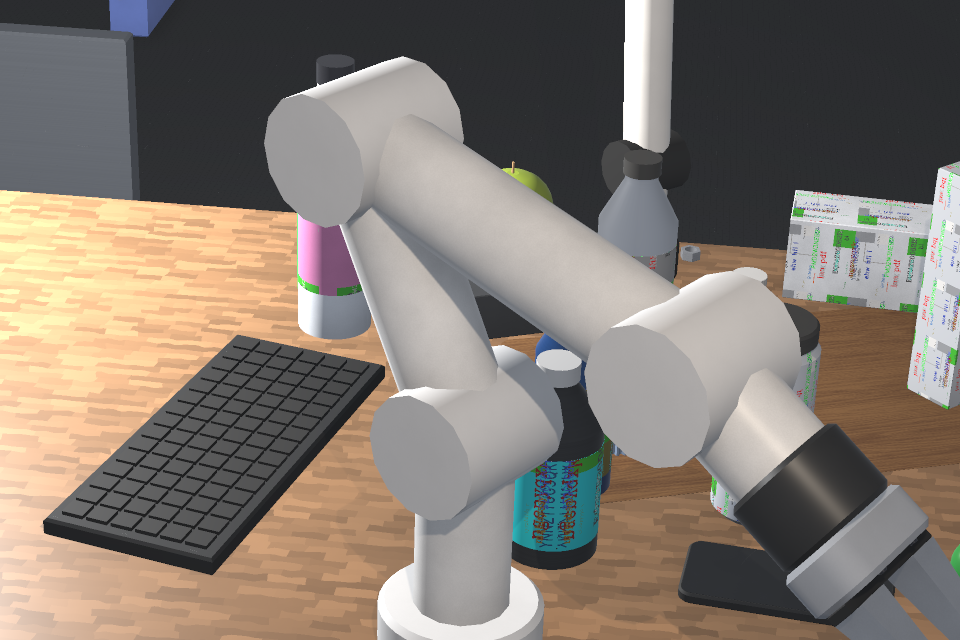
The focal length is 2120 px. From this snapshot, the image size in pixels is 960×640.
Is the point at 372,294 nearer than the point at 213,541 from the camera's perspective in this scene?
Yes

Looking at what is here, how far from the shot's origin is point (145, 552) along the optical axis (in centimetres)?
144.5

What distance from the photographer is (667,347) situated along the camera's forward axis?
1098 mm

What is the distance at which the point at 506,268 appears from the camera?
1183 millimetres

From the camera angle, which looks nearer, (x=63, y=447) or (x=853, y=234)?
(x=63, y=447)

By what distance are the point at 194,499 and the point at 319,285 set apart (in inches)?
11.37

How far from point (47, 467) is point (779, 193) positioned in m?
2.30

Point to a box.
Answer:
(856, 251)

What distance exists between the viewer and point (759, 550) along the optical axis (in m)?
1.47

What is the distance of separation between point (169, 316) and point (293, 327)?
0.10 meters

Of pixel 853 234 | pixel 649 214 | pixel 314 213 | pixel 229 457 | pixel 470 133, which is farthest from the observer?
pixel 470 133

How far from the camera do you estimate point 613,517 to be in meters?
1.52

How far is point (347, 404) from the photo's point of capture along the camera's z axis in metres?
1.62

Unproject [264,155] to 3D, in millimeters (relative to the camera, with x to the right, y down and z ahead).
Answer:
(-380, -290, 3743)

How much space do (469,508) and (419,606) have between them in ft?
0.29

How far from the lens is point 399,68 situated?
1.28 m

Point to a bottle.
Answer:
(562,481)

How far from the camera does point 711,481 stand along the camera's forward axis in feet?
5.13

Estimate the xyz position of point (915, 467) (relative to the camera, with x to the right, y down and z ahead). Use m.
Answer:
(0.326, 0.111, 1.593)
